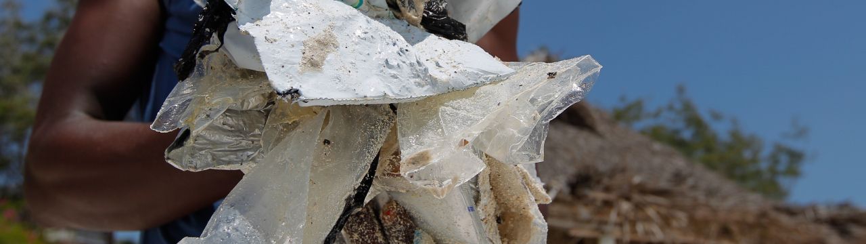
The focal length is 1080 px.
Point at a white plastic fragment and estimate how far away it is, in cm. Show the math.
Location: (488, 122)
Edges: (401, 163), (600, 68)
Size in the image = √((600 - 401)² + (163 - 68)²) = 221 px
Real size ≈ 17.0 cm
Distance = focal length × real size / size in the image = 1080 × 17.0 / 221 = 83.1 cm
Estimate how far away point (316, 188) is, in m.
0.83
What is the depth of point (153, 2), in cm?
113.0
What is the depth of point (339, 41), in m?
0.79
